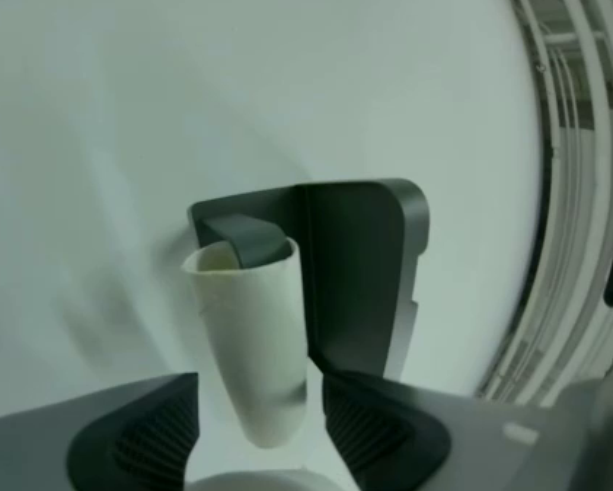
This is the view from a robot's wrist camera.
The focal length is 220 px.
Camera distance of the old core seen at (x=252, y=328)? Report lengths in cm. -> 6.6 centimetres
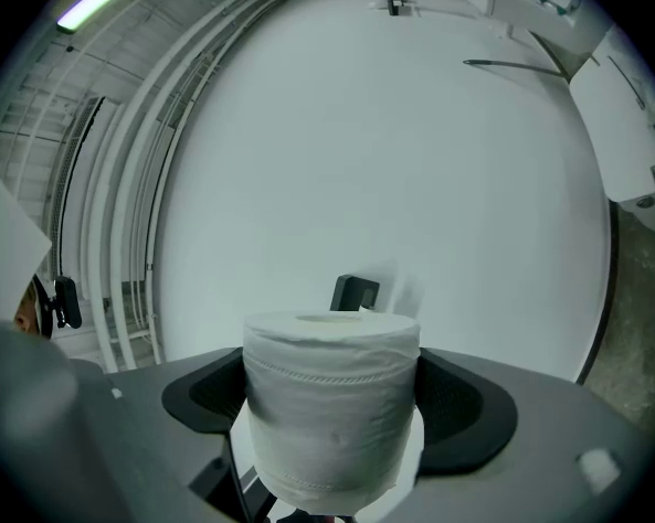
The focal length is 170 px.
Camera distance of the black holder seen at (x=355, y=291)? Report lengths in cm. -> 40.6 centimetres
